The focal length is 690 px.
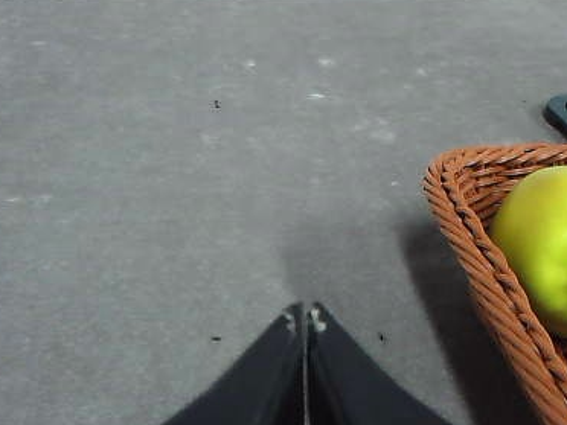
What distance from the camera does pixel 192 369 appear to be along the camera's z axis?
11.45 inches

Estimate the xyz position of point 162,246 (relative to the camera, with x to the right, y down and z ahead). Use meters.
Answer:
(-0.063, 0.017, 0.362)

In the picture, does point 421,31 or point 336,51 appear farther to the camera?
point 421,31

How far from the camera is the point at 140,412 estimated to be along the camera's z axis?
27.2 centimetres

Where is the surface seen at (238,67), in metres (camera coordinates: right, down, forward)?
(-0.037, -0.121, 0.573)

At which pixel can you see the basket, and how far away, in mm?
(493, 262), 249 mm

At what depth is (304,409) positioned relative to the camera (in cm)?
12.3

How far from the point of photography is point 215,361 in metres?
0.294

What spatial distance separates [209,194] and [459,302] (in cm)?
15.7

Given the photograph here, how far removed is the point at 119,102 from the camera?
1.670 feet

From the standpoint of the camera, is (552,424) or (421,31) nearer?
(552,424)

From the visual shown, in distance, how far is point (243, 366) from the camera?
0.342ft

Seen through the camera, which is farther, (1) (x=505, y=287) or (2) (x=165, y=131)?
(2) (x=165, y=131)

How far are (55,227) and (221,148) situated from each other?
0.123 metres

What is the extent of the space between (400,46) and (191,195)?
0.307m

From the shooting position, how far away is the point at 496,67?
1.921 ft

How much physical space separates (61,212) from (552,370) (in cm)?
27.4

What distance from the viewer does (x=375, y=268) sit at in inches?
13.73
